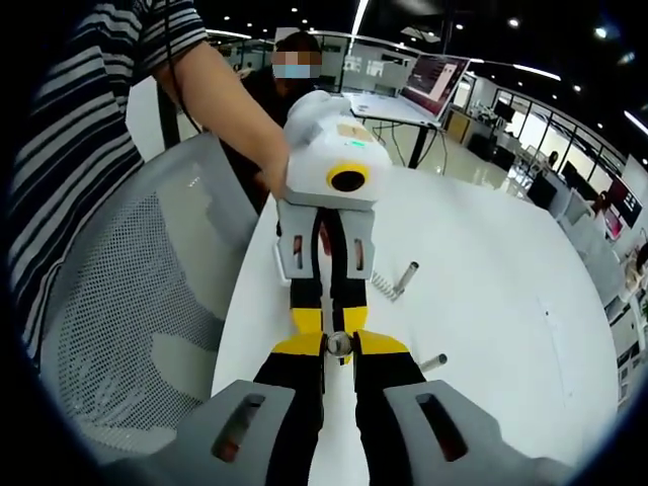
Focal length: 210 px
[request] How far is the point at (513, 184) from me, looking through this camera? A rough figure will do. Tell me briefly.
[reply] 328 cm.
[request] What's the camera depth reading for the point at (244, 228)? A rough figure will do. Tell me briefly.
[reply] About 33 cm from the camera.
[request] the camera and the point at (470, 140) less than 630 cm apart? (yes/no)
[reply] yes
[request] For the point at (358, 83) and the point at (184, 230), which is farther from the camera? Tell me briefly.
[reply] The point at (358, 83) is farther.
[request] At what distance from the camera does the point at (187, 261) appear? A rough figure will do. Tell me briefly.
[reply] I'd estimate 22 cm.
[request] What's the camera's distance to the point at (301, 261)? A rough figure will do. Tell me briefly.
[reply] Roughly 16 cm.
